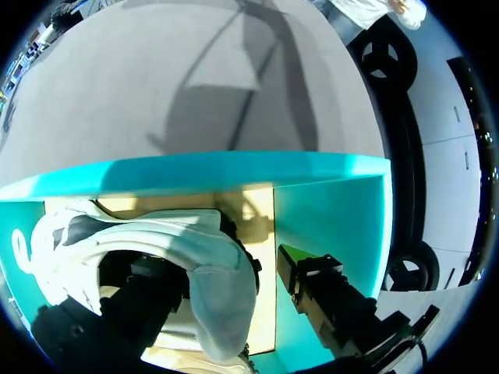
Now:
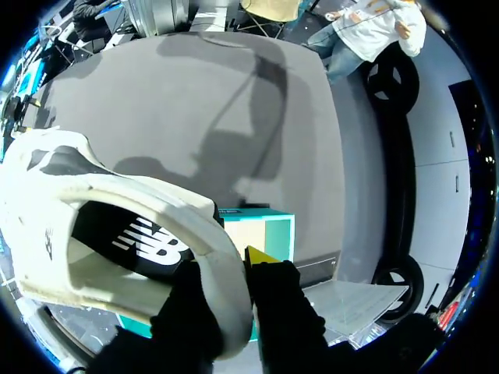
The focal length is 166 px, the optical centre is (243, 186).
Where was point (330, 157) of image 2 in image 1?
[360, 103]
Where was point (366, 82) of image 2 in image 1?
[360, 61]
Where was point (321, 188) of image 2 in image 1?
[359, 148]
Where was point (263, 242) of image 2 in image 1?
[273, 255]
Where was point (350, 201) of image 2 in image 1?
hidden
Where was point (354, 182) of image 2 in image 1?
hidden
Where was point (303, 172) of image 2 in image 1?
[330, 117]
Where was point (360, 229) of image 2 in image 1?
hidden
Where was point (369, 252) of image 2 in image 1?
hidden
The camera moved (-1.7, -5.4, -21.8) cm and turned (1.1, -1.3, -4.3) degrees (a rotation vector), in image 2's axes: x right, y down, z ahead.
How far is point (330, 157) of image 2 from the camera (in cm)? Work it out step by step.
Same point in image 1: (360, 103)
Lens distortion: too large to triangulate
Depth ≈ 45.6 cm
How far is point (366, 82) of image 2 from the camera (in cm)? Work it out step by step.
Same point in image 1: (360, 61)
Lens distortion: too large to triangulate
Depth ≈ 163.5 cm
